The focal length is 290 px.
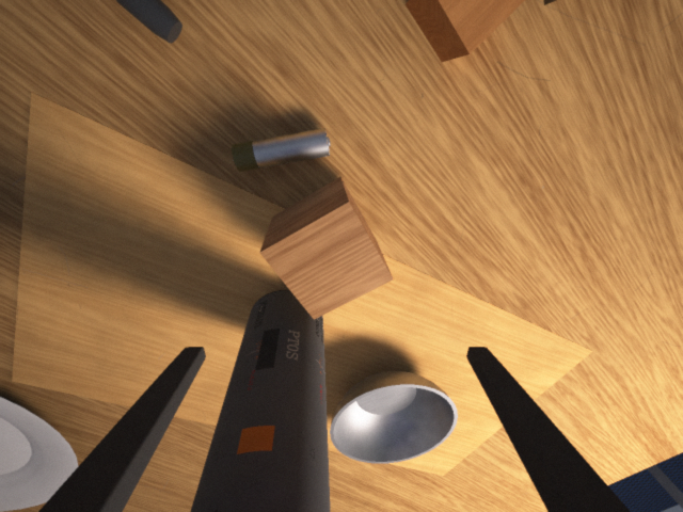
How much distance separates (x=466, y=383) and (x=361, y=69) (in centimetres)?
26.9

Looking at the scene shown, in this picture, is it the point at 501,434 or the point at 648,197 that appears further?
the point at 501,434

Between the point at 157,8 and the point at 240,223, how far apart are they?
10.4cm

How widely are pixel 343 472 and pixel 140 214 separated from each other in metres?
0.333

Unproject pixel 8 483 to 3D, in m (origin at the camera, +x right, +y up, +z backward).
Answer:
(-0.315, -0.215, -0.277)

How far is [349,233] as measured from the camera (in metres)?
0.138

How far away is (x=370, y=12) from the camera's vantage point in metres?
0.139

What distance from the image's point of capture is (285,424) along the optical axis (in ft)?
0.398

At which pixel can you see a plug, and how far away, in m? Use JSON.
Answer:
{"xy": [155, 17], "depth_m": 0.124}

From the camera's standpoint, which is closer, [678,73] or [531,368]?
[678,73]

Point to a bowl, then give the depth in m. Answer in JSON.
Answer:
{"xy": [392, 418], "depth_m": 0.279}

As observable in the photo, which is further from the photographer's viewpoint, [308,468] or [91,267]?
[91,267]

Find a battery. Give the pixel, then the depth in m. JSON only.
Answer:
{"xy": [281, 149], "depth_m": 0.151}

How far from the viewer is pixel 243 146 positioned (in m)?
0.152

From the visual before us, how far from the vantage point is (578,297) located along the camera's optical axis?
0.235 metres

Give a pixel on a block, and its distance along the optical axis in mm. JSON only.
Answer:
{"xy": [324, 250], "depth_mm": 141}

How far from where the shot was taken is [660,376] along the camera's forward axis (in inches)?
11.53

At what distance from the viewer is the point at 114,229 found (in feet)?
0.584

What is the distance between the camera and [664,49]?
0.513ft

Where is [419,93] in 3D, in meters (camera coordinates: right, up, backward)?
(0.042, 0.087, -0.157)

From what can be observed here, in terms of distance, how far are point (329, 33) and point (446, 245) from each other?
0.141m

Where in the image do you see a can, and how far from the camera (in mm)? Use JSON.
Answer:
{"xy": [272, 418], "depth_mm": 122}
